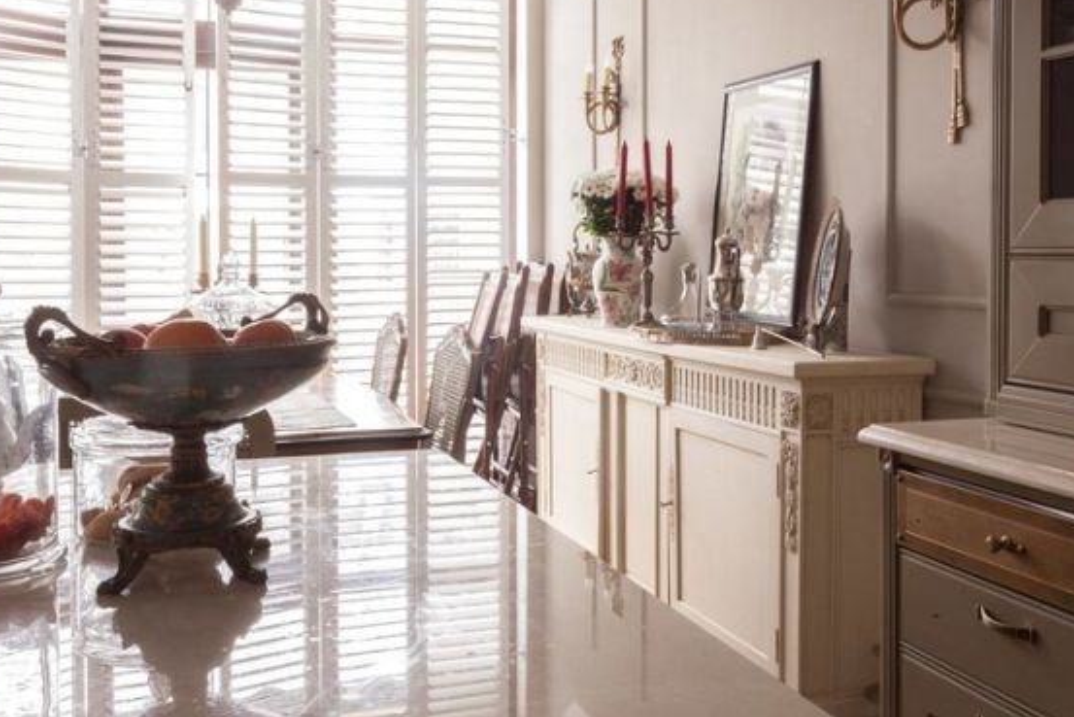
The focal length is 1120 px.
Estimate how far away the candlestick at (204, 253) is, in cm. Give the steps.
Edge pixels: (203, 216), (203, 290)
Real size ≈ 31.3 cm
Apparent size = 290 - 216 = 74 px
Depth = focal length × real size / apparent size = 1120 × 31.3 / 74 = 473.7 cm
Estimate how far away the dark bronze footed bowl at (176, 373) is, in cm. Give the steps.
Edge pixels: (34, 357), (335, 342)
Real size ≈ 30.7 cm
Apparent size = √((335 - 34)² + (357 - 342)²) = 301 px
Depth = focal length × real size / apparent size = 1120 × 30.7 / 301 = 114.2 cm
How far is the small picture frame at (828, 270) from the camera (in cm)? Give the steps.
Edge pixels: (833, 205), (826, 353)
Real size ≈ 35.1 cm
Apparent size = √((833 - 826)² + (353 - 205)²) = 148 px
Depth = focal length × real size / apparent size = 1120 × 35.1 / 148 = 265.6 cm
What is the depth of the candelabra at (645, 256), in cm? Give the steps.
Edge pixels: (644, 225), (659, 326)
Real size ≈ 31.3 cm
Apparent size = √((659 - 644)² + (326 - 225)²) = 102 px
Depth = focal length × real size / apparent size = 1120 × 31.3 / 102 = 343.7 cm
